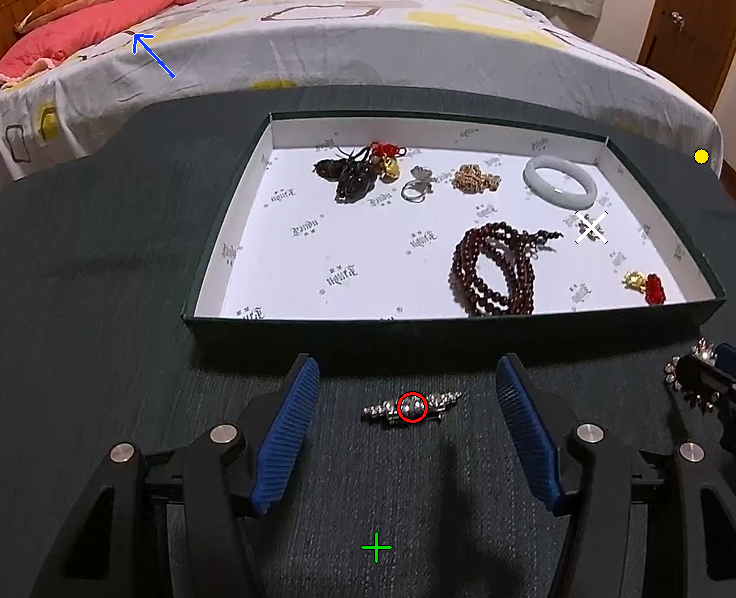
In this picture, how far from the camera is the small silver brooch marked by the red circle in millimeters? 159
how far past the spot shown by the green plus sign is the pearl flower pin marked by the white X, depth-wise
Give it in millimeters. 113
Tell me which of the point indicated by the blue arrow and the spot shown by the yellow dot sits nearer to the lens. spot shown by the yellow dot
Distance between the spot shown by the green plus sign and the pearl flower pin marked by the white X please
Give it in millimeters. 255
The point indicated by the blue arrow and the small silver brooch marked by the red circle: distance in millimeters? 1023
